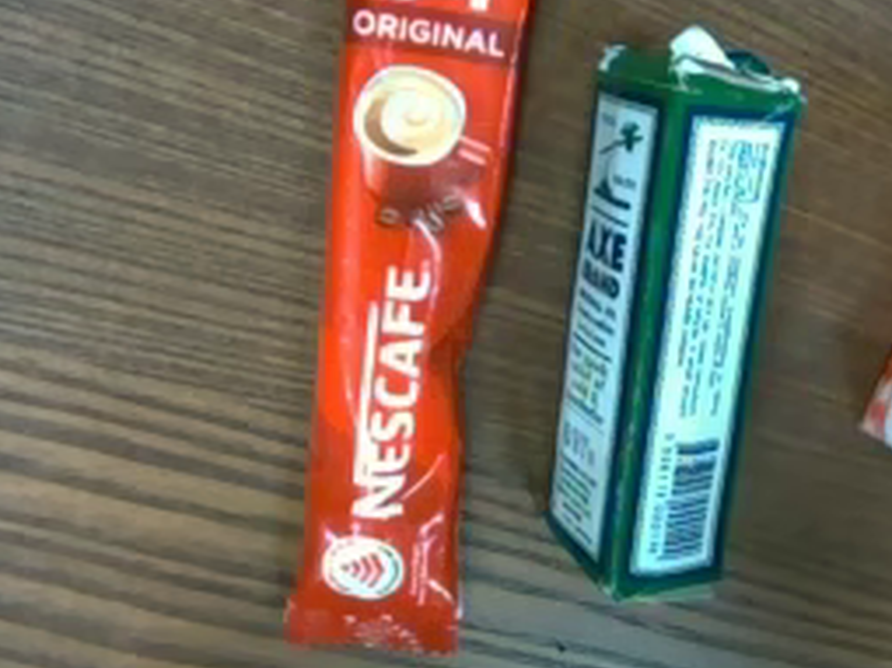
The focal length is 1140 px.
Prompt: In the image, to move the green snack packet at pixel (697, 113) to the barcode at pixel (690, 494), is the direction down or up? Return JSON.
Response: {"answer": "down"}

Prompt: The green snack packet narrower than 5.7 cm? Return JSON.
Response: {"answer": true}

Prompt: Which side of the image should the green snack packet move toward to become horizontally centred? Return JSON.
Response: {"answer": "left"}

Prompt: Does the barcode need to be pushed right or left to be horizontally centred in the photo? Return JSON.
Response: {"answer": "left"}

